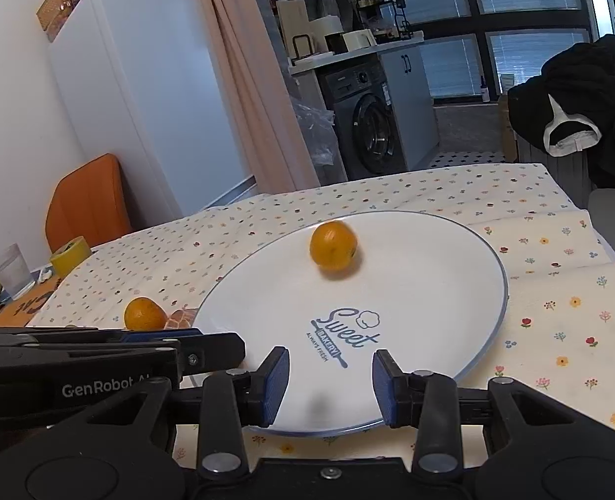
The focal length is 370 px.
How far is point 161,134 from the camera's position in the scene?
100.3 cm

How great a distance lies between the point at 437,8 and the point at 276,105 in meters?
1.831

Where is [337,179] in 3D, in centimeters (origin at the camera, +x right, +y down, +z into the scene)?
(13.4, -32.3, 166.8)

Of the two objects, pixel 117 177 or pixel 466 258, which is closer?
pixel 466 258

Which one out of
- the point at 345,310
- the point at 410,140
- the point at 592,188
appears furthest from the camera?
the point at 410,140

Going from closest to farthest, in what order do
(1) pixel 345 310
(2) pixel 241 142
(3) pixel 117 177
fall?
1. (1) pixel 345 310
2. (3) pixel 117 177
3. (2) pixel 241 142

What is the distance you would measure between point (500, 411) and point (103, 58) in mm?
1231

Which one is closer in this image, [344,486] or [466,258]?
[344,486]

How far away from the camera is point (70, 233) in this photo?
1184 millimetres

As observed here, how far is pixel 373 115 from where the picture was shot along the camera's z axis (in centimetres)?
183.0

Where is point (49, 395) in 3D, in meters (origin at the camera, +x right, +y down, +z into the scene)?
(-0.076, 0.041, 0.082)

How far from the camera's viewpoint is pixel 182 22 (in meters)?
0.991

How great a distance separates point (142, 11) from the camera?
87.5 centimetres

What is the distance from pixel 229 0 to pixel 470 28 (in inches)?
72.74

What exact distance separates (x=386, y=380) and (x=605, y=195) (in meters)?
1.081

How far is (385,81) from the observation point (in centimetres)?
191.1

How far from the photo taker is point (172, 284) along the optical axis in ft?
1.311

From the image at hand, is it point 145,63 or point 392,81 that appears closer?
point 145,63

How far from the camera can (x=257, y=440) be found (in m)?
0.189

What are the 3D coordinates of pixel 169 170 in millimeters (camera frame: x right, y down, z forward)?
(-415, -241, 1038)

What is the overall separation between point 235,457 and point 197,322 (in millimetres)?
203

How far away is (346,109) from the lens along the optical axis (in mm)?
1656

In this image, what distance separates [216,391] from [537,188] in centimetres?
38.0
